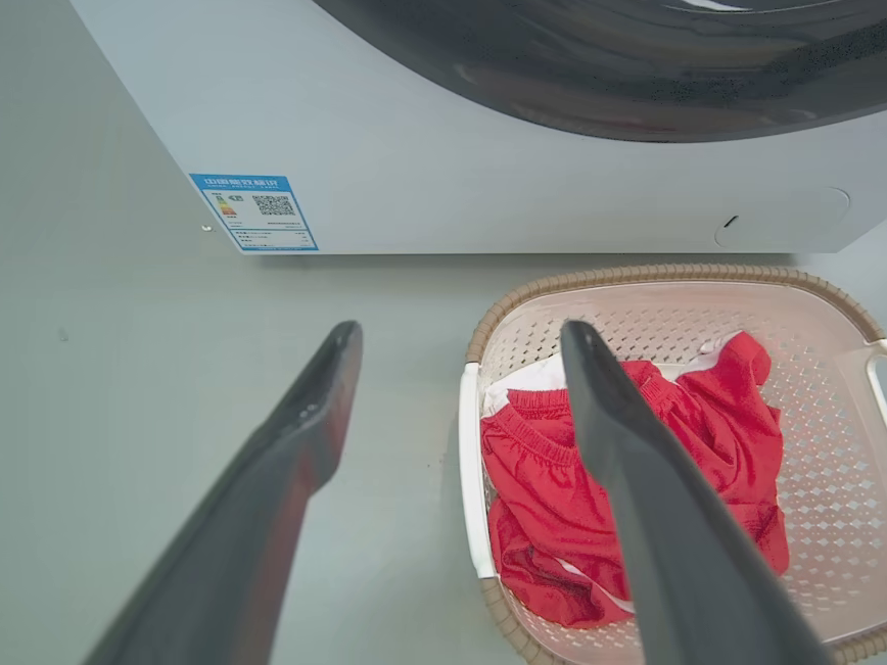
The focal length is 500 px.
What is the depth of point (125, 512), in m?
0.388
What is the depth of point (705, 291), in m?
0.357
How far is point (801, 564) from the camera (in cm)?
36.2
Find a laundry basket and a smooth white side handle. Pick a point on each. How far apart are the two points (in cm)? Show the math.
Laundry basket: pixel (872, 576), depth: about 31.2 cm
Smooth white side handle: pixel (467, 413), depth: about 30.1 cm
Offset across the image: about 28.8 cm
Depth offset = 31.2 - 30.1 = 1.1 cm
Distance = sqrt(offset across the image^2 + depth offset^2) = sqrt(28.8^2 + 1.1^2) = 28.8 cm
